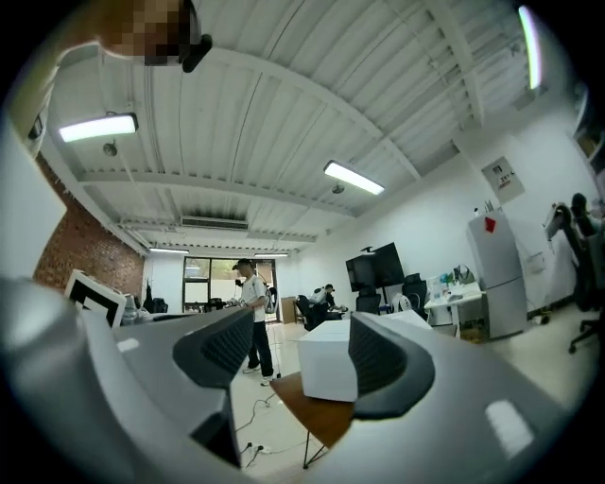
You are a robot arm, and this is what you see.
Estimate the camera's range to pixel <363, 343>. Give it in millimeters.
approximately 66 millimeters

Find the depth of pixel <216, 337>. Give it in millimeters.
approximately 49 millimeters

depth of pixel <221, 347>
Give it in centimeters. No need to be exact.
approximately 5 centimeters

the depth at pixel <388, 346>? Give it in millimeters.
approximately 49 millimeters

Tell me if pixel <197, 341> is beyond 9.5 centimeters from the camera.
no

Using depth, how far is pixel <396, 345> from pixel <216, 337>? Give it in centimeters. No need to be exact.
approximately 8 centimeters

